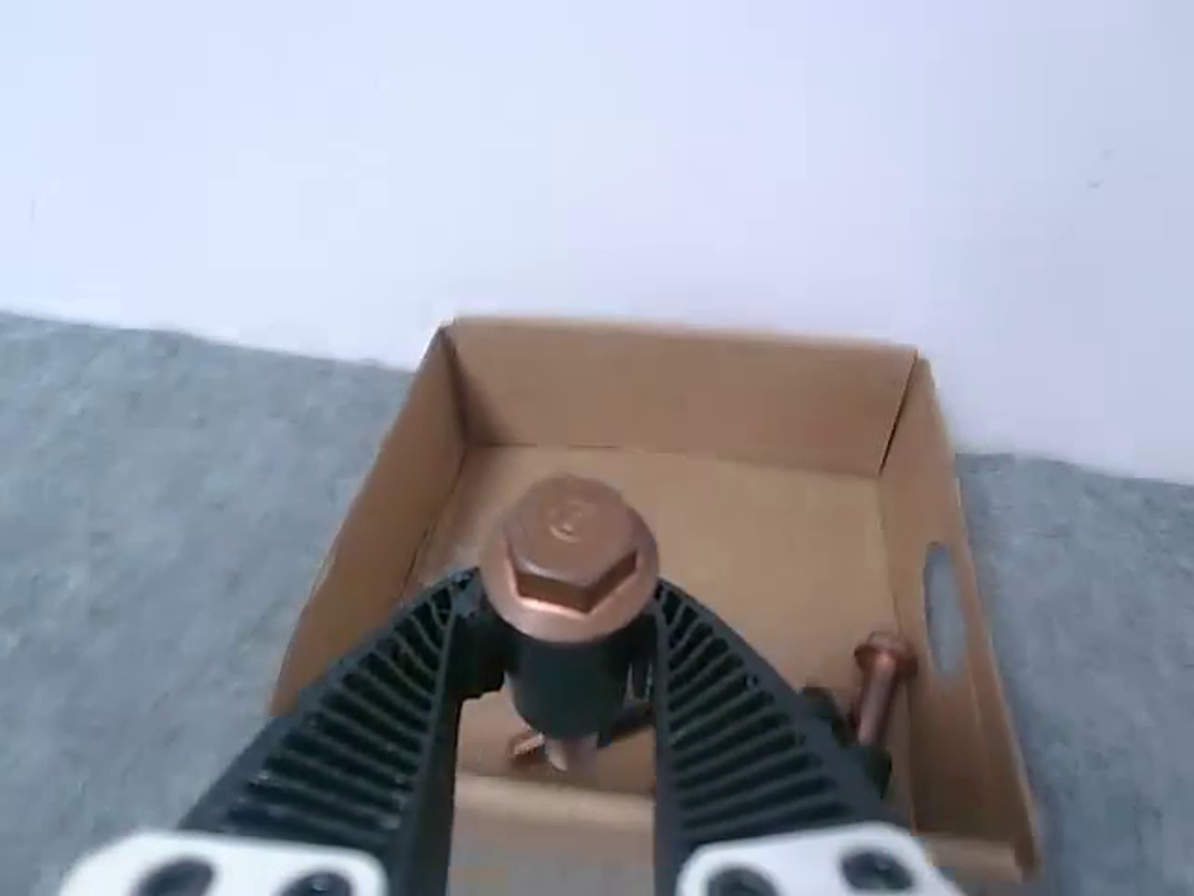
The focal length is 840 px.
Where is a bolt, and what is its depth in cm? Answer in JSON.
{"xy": [885, 658], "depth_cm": 29.8}
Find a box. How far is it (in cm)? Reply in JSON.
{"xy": [786, 465], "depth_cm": 38.1}
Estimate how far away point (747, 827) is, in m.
0.083
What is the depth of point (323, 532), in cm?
35.2
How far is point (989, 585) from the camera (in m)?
0.338
